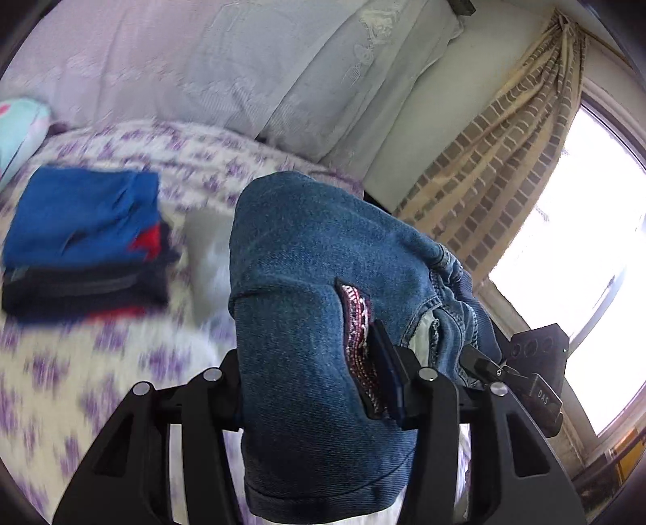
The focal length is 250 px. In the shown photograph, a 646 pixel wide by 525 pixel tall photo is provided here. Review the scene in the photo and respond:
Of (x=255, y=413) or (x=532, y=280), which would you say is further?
(x=532, y=280)

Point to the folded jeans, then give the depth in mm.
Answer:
(307, 283), 100 mm

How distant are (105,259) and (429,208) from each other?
675 mm

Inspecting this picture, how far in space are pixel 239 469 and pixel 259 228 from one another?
0.817 feet

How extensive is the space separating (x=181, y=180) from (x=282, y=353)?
1.633ft

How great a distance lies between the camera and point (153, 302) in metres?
0.257

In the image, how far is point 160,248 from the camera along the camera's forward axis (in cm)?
25.3

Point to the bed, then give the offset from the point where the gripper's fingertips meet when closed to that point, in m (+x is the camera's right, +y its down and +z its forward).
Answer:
(121, 364), offset (-0.219, 0.074, 0.064)

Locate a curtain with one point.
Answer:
(505,162)

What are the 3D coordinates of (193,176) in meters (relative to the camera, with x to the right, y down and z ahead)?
(-0.267, -0.190, 0.456)

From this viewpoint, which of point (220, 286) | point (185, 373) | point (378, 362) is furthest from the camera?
point (220, 286)

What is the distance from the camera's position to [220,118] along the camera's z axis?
48.0 cm

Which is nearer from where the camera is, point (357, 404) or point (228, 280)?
point (357, 404)

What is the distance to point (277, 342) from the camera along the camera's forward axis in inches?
3.37

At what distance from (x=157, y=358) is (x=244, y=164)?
0.469 m

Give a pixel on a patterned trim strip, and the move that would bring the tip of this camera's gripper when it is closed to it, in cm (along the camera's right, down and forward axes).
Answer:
[357,323], offset (1.7, -1.0, -2.6)

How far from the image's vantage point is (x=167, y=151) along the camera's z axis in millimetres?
414

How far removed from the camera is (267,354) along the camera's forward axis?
0.275ft

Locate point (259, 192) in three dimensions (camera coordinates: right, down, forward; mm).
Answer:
(-35, -43, 137)

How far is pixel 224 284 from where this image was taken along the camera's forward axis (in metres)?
0.319

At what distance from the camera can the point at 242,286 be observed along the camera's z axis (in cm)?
10.0
